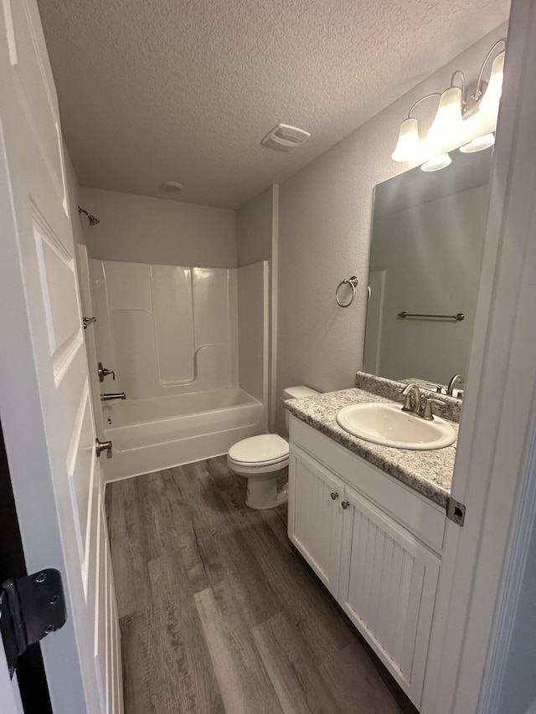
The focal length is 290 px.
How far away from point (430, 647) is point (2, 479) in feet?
3.86

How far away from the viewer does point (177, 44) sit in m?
1.16

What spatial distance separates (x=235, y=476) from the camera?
7.97ft

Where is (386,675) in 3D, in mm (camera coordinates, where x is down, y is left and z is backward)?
(1232, -459, -1141)

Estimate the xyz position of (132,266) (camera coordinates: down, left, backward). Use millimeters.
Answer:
(-865, 1293, -2816)

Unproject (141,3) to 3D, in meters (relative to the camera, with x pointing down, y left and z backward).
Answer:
(-1.21, 0.43, -1.01)

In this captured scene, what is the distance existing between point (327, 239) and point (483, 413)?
1653mm

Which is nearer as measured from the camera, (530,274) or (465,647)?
(530,274)

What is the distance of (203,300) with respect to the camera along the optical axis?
3195mm

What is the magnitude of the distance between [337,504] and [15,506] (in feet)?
3.80

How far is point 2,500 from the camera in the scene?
34cm

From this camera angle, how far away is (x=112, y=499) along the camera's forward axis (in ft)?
7.02

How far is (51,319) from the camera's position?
0.48m

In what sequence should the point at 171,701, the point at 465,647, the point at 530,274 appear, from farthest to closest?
the point at 171,701
the point at 465,647
the point at 530,274

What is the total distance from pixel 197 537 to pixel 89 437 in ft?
4.17

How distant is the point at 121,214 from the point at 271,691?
3.31 meters

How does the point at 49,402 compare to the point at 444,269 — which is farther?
the point at 444,269

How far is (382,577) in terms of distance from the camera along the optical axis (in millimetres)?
1043

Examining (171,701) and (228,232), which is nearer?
(171,701)

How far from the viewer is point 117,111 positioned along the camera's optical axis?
154 cm

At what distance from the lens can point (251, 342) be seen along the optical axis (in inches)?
120

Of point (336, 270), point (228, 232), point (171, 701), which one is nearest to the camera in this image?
point (171, 701)

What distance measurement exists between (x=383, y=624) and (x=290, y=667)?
16.9 inches
